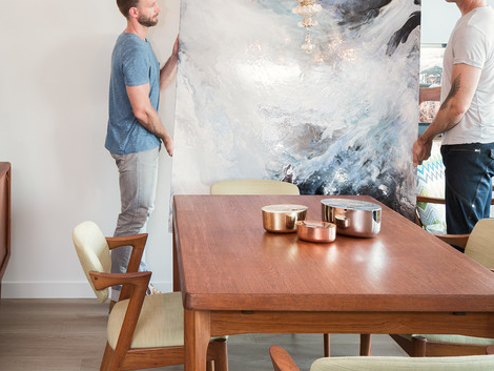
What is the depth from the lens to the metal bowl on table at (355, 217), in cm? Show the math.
Edge pixels: (321, 214), (381, 220)
True size across the line of sight ≈ 22.0 cm
Apparent size = √((381 − 321)² + (220 − 214)²) = 60 px
Focal length ≈ 800 px
Depth = focal length × true size / apparent size = 800 × 22.0 / 60 = 293.3 cm
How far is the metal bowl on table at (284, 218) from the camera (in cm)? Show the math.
Edge pixels: (262, 218), (305, 218)
True size across the line of sight ≈ 16.2 cm
Apparent size = 305 − 262 = 43 px
Depth = focal length × true size / apparent size = 800 × 16.2 / 43 = 301.4 cm
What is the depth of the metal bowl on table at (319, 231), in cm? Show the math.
Edge pixels: (297, 231), (336, 232)
True size across the line of sight ≈ 13.9 cm
Apparent size = √((336 − 297)² + (232 − 231)²) = 39 px
Depth = focal length × true size / apparent size = 800 × 13.9 / 39 = 285.1 cm
